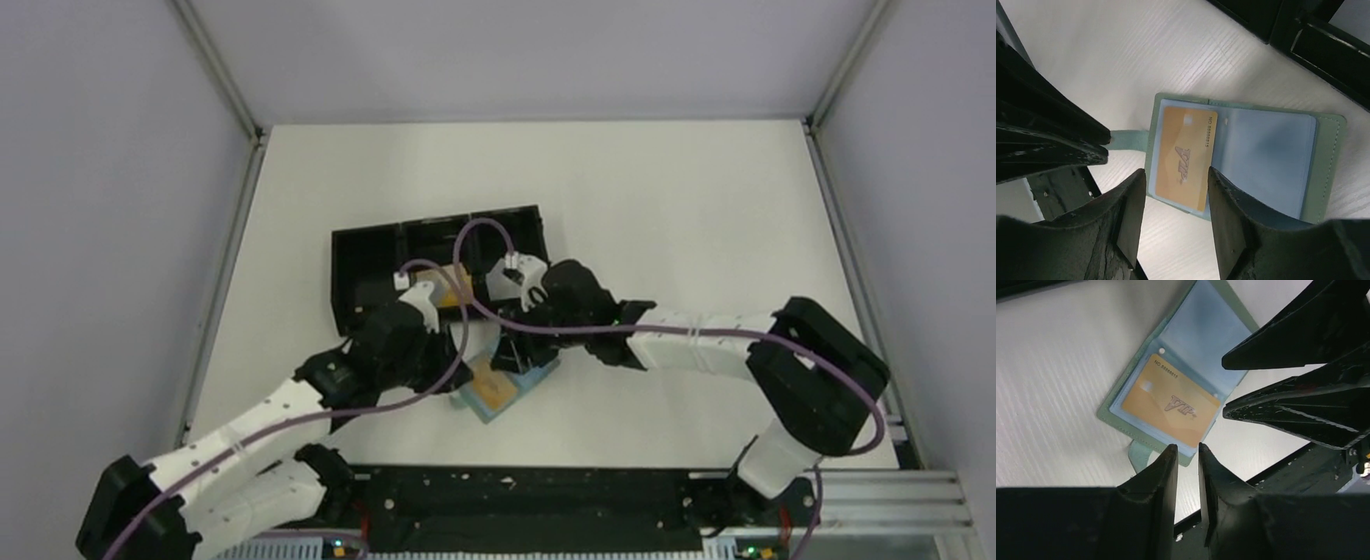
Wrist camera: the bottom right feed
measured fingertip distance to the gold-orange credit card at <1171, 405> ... 6.9 centimeters
